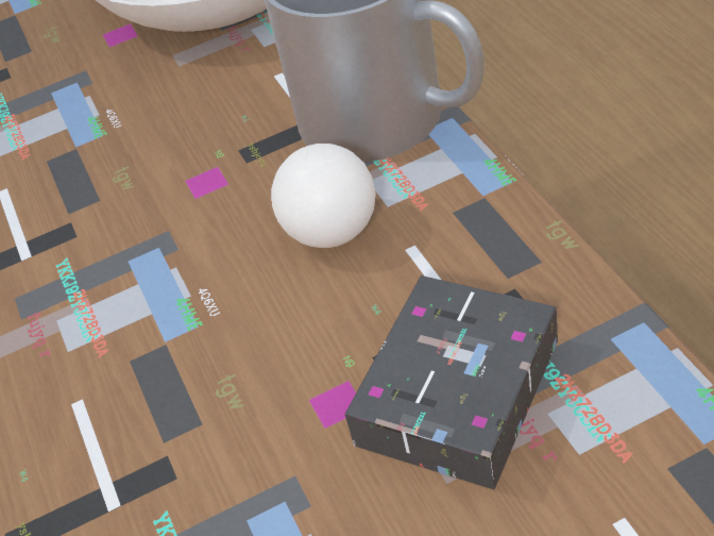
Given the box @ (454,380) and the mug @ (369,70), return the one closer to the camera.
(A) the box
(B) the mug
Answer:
(A) the box
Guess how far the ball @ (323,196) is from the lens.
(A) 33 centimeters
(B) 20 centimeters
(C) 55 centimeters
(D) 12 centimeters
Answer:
(C) 55 centimeters
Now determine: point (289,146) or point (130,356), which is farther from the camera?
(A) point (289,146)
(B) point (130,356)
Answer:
(A) point (289,146)
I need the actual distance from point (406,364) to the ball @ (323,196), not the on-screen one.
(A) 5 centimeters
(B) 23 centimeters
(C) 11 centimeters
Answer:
(C) 11 centimeters
